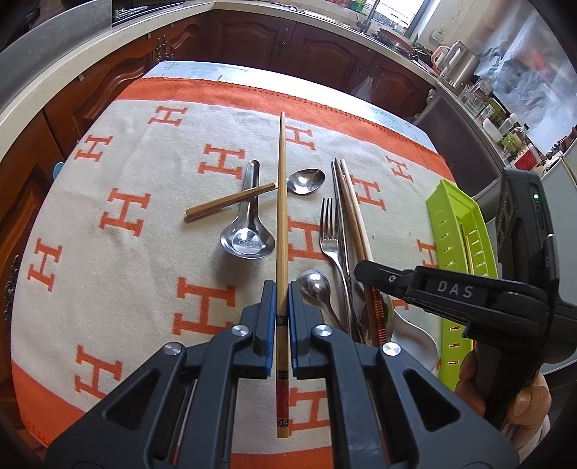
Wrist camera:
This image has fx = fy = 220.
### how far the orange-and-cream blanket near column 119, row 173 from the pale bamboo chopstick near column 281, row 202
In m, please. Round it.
roughly 0.18 m

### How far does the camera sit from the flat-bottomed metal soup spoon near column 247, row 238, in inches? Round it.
roughly 7 in

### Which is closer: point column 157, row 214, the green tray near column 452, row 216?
point column 157, row 214

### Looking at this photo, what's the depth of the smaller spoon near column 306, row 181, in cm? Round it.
roughly 23 cm

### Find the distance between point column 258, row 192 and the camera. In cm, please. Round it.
roughly 20 cm

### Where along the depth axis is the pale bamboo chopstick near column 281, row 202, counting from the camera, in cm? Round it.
roughly 16 cm

